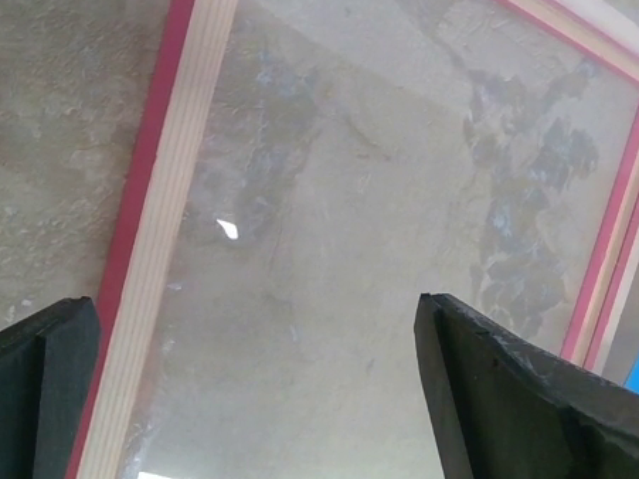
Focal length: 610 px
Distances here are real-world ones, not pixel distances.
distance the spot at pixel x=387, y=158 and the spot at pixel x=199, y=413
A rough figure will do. 0.14 metres
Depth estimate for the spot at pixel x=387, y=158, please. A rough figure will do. 0.28 metres
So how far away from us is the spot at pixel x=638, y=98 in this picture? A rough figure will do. 0.38 metres
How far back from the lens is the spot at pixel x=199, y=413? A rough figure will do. 0.25 metres
